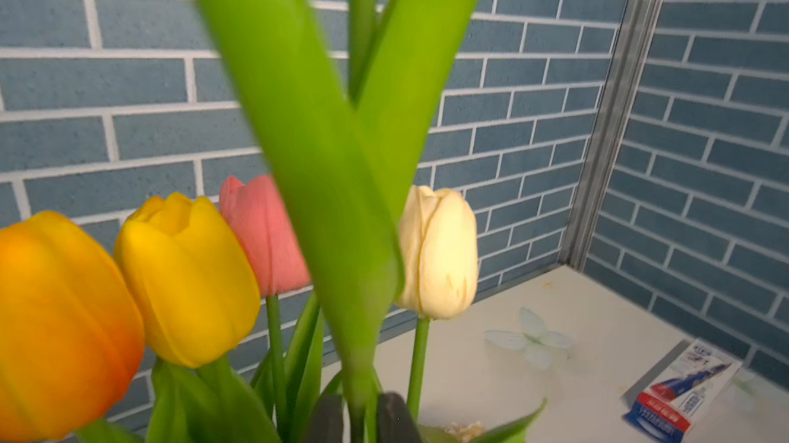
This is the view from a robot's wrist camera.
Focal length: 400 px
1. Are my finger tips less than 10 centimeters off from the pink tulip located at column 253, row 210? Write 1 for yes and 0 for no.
1
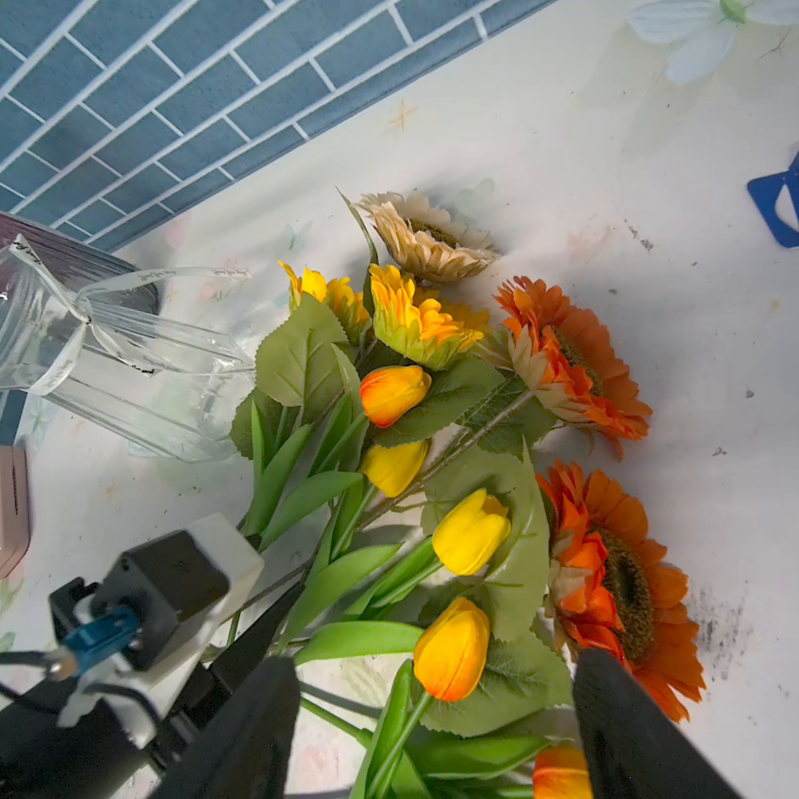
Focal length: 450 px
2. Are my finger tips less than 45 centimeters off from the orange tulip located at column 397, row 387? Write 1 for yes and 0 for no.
1
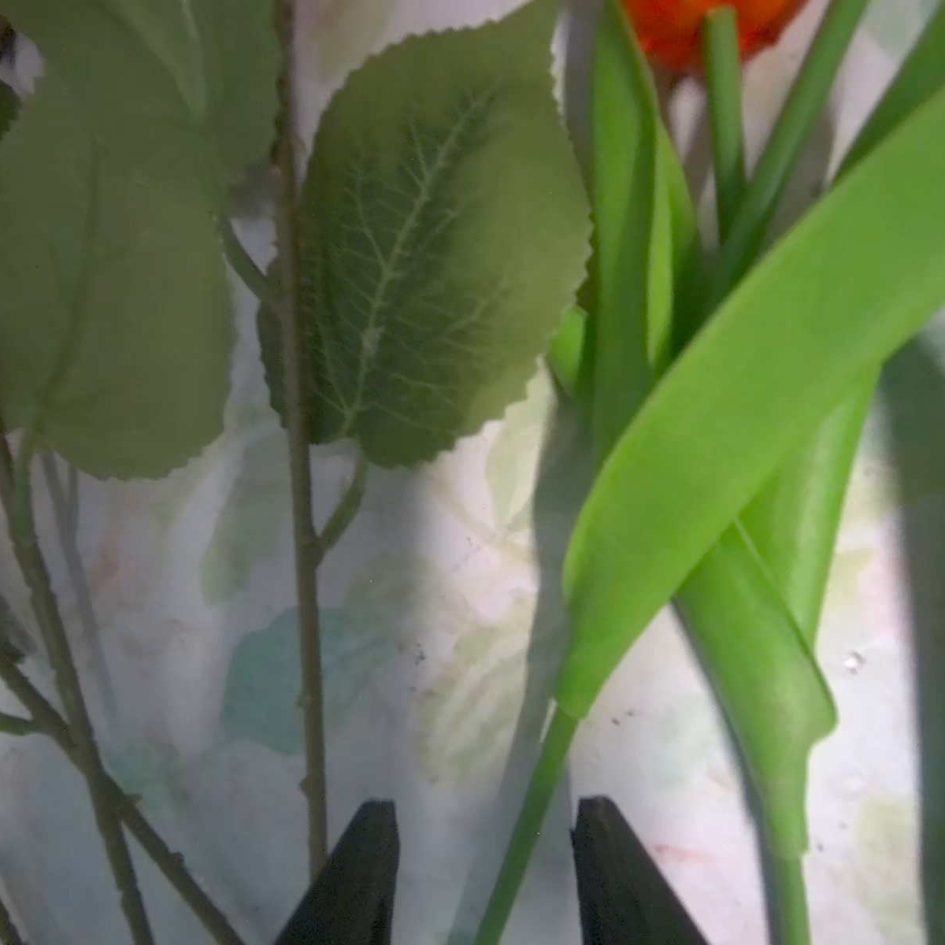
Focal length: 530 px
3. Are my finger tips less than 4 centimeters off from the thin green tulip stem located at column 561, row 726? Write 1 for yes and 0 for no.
1
